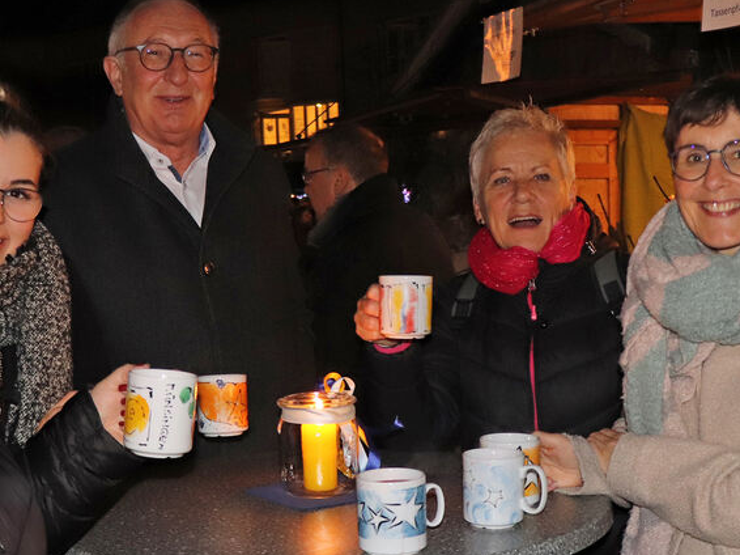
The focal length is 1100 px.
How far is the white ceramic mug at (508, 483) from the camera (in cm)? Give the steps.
Endpoints: (462, 488), (547, 488)
True span ≈ 16.7 cm
Span in pixels = 547 - 462 = 85 px
Distance = focal length × true span / span in pixels = 1100 × 16.7 / 85 = 216.1 cm
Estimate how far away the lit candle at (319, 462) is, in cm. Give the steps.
Endpoints: (319, 424), (322, 493)
True span ≈ 15.2 cm
Span in pixels = √((322 - 319)² + (493 - 424)²) = 69 px
Distance = focal length × true span / span in pixels = 1100 × 15.2 / 69 = 242.3 cm
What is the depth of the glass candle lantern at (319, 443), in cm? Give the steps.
Endpoints: (317, 389), (317, 497)
True span ≈ 23.5 cm
Span in pixels = 497 - 389 = 108 px
Distance = focal length × true span / span in pixels = 1100 × 23.5 / 108 = 239.4 cm
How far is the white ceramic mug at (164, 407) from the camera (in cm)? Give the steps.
Endpoints: (160, 369), (160, 459)
True span ≈ 16.8 cm
Span in pixels = 459 - 369 = 90 px
Distance = focal length × true span / span in pixels = 1100 × 16.8 / 90 = 205.3 cm
